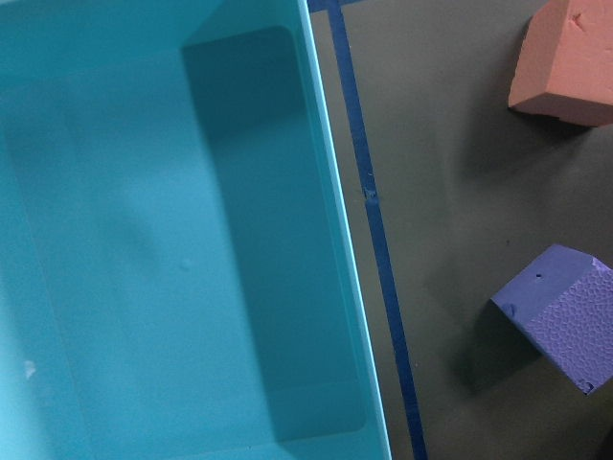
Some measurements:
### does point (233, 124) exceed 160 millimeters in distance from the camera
Yes.

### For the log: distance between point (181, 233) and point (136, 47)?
About 129 millimeters.

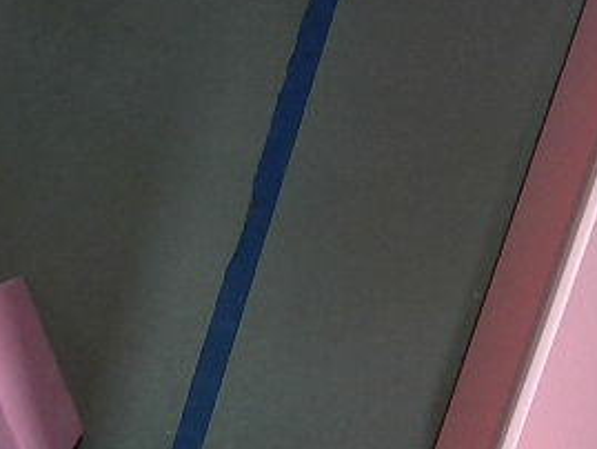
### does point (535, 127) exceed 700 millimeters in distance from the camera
No.

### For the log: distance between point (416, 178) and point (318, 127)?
About 38 millimeters.

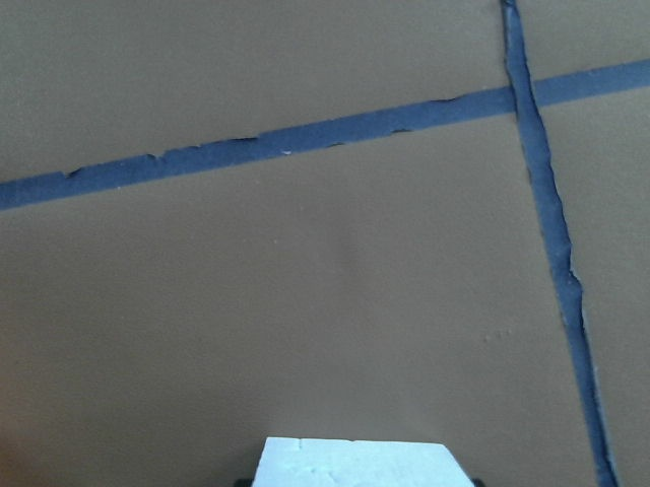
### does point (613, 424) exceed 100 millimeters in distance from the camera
Yes.

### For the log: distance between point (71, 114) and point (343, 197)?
About 101 millimeters.

